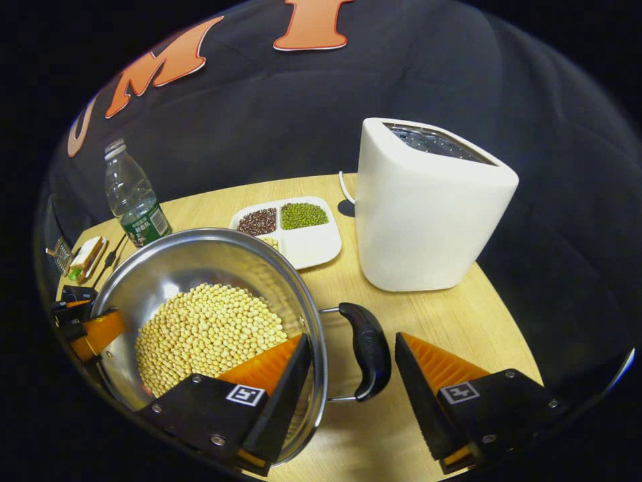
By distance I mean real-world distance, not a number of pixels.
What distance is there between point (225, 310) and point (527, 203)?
68.1 cm

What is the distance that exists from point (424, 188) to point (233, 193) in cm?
41.3

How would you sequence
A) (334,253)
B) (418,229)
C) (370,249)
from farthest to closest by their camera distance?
(334,253) > (370,249) > (418,229)

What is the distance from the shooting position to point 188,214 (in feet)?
1.251

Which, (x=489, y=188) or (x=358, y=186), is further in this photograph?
(x=358, y=186)

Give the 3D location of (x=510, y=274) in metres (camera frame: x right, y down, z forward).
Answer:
(0.549, 0.111, 0.441)

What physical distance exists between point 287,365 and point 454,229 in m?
0.158

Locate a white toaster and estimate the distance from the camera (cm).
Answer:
(429, 207), 13.6 cm

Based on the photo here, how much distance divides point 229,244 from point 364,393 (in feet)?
0.571

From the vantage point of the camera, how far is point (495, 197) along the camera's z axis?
11.7 cm

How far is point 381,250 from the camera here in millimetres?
179

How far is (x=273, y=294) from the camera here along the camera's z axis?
0.605ft

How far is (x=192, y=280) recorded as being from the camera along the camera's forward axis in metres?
0.214

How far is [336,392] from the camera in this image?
0.448ft

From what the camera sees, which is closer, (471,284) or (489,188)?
(489,188)

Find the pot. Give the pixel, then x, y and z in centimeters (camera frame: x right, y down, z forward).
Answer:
(187, 260), at (-15.1, 2.4, 20.8)

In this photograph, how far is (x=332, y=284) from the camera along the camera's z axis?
23.0cm

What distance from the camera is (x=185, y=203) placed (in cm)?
42.0

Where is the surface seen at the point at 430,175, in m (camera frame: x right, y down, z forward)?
(0.068, -0.049, 0.119)
